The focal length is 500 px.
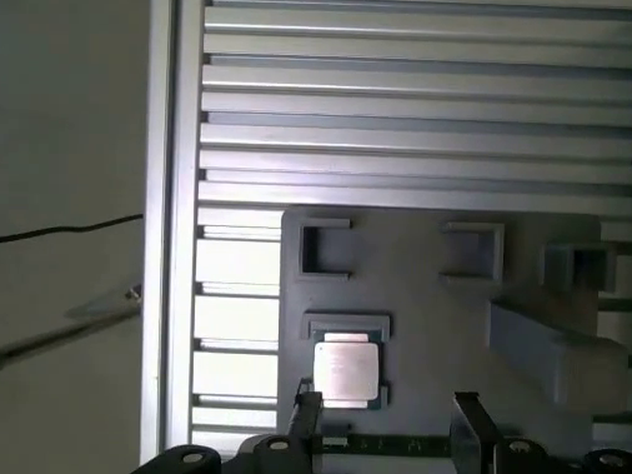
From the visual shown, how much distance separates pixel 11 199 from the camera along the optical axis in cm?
124.3

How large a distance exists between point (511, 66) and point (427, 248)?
13.6 centimetres

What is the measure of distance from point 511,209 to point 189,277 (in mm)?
228

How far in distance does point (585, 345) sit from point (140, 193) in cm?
115.6

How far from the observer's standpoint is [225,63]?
1.150 feet

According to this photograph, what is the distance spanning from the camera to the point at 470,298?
1.074 ft

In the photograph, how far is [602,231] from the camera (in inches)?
12.82

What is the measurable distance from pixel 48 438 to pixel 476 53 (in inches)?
52.29

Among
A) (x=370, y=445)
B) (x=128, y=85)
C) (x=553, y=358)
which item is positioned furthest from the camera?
(x=128, y=85)

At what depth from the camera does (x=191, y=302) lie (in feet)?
1.151

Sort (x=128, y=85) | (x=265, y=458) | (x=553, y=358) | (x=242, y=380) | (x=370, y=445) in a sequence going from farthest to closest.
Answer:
(x=128, y=85), (x=242, y=380), (x=370, y=445), (x=553, y=358), (x=265, y=458)

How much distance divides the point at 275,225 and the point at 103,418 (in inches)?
42.89

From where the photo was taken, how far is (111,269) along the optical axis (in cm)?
121.3

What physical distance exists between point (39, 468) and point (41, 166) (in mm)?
738

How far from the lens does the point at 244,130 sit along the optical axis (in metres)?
0.348

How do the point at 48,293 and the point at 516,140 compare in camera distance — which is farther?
the point at 48,293

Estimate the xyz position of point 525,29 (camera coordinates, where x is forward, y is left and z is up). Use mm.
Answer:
(332, -143, 141)

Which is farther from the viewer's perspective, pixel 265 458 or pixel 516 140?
pixel 516 140

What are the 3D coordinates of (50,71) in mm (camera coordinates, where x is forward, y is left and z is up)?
(1240, 635, 394)

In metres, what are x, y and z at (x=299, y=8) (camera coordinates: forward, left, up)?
(0.346, 0.011, 0.156)

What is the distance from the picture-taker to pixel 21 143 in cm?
124.3

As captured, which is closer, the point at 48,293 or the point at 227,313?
the point at 227,313

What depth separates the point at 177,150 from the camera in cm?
35.6
